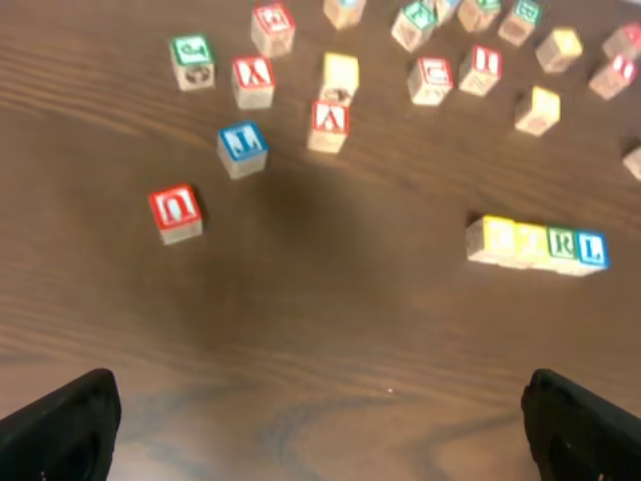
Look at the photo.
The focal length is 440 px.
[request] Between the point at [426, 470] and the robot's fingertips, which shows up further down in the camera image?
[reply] the point at [426, 470]
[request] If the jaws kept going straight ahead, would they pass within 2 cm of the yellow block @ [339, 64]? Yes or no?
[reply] no
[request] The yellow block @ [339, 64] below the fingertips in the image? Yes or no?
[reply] no
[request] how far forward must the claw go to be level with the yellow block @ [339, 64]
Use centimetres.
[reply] 34.4
